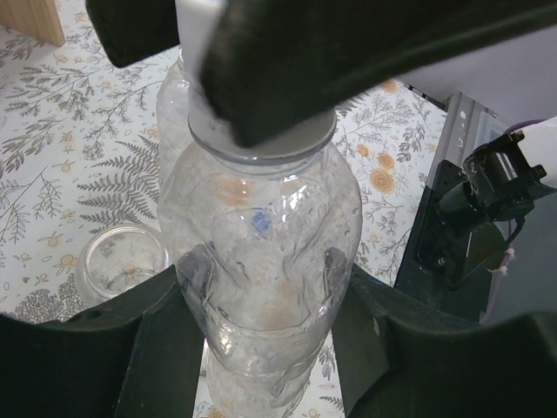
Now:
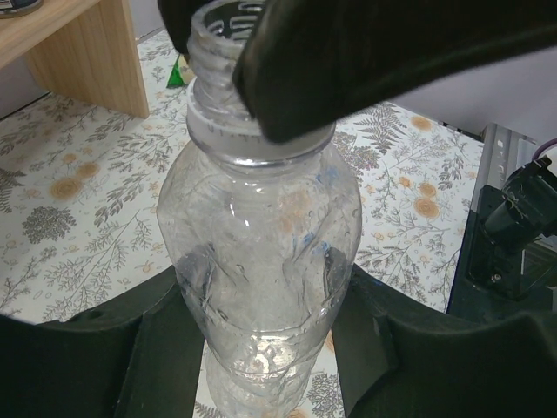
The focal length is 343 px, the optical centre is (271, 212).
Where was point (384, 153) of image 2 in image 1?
[344, 116]
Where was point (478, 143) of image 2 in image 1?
[441, 112]
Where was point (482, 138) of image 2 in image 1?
[446, 107]
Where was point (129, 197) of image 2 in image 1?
[33, 149]
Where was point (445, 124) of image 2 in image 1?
[410, 87]
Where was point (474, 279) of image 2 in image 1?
[421, 261]
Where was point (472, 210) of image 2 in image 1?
[427, 186]
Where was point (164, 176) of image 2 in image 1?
[81, 125]
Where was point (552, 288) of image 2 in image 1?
[491, 271]
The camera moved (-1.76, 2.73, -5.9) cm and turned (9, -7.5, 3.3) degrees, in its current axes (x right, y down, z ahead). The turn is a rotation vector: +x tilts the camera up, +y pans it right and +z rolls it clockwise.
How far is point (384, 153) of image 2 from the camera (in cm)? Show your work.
Match in image 1: (344, 116)
Lens distortion: small
Corrected for the turn = (344, 116) rotated by (-9, 7.5, -3.3) degrees = (385, 164)
Shift in y = 164 − 153 = 11 px
Pixels from centre = 164 − 212 = -48 px
Depth = (focal length × move down − pixels from centre × move ahead) ÷ shift = (343 × 2.73 − (-48) × (-5.9)) ÷ 11 = (936.39 − 283.2) ÷ 11 = 653.19 ÷ 11 = 59.4 cm
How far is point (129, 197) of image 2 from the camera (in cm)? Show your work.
Match in image 1: (33, 149)
Lens distortion: small
Corrected for the turn = (33, 149) rotated by (-9, 7.5, -3.3) degrees = (95, 218)
Shift in x = 95 − 129 = -34 px
Pixels from centre = 95 − 271 = -176 px
Depth = (focal length × move right − pixels from centre × move ahead) ÷ shift = (343 × (-1.76) − (-176) × (-5.9)) ÷ (-34) = (-603.68 − 1038.4) ÷ (-34) = -1642.08 ÷ (-34) = 48.3 cm
